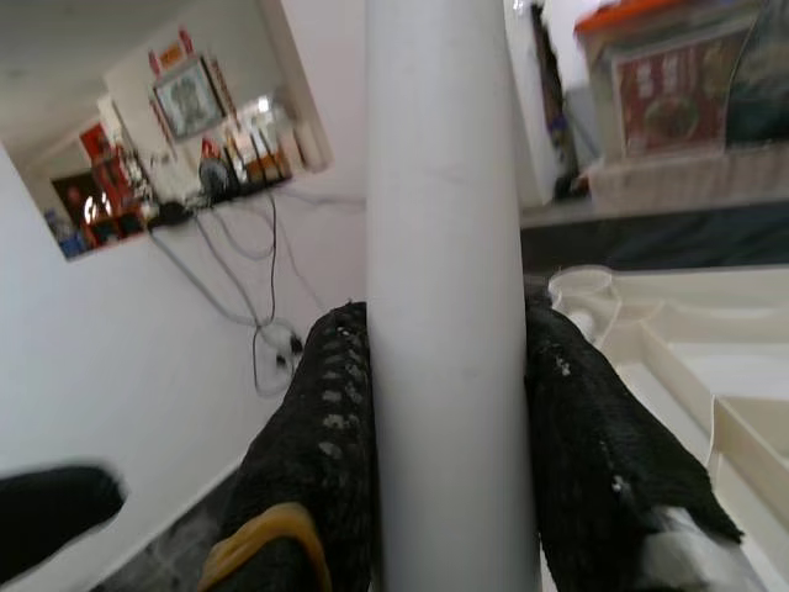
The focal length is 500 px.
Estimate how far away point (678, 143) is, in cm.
86.5
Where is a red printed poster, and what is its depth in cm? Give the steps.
Pixel: (672, 98)
Endpoints: (679, 44), (691, 148)
Size in the image = √((691 - 679)² + (148 - 44)²) = 105 px
Real size ≈ 17.0 cm
Depth = focal length · real size / size in the image = 500 · 17.0 / 105 = 81.0 cm
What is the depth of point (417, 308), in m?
0.077
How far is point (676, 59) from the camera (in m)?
0.814
